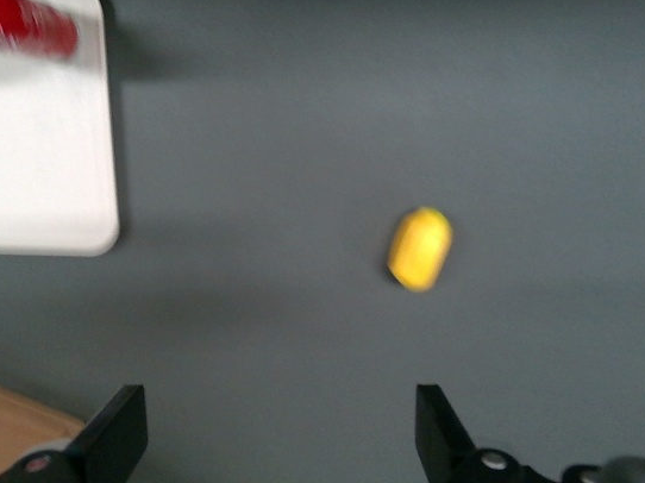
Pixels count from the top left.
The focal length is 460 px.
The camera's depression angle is 75 degrees.
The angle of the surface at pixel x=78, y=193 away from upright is 89 degrees.
